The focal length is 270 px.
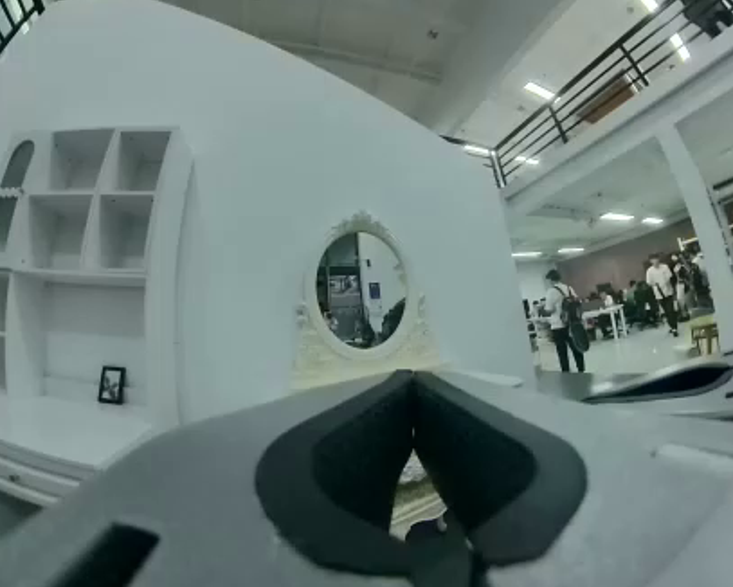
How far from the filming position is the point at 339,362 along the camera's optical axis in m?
1.227

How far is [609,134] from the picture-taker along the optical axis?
2006 millimetres

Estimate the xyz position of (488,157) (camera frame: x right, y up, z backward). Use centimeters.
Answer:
(219.6, 244.1, -419.2)

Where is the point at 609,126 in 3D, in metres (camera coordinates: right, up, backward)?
(2.696, 1.782, -1.934)

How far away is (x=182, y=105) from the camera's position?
3.884 feet

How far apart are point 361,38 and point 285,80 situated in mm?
4140

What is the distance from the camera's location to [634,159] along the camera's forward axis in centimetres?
227.8

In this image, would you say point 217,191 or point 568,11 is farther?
point 568,11

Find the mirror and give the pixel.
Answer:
(361, 292)

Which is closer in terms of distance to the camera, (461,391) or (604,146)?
(461,391)

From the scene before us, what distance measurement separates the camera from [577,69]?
2975mm

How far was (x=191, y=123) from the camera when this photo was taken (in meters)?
1.191

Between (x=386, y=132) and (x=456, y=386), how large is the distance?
1769 millimetres

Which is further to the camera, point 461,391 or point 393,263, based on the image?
point 393,263

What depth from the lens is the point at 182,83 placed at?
1190 millimetres

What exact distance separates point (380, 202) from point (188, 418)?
54.12 inches

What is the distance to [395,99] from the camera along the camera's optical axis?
4674 mm

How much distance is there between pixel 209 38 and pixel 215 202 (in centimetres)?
129.1
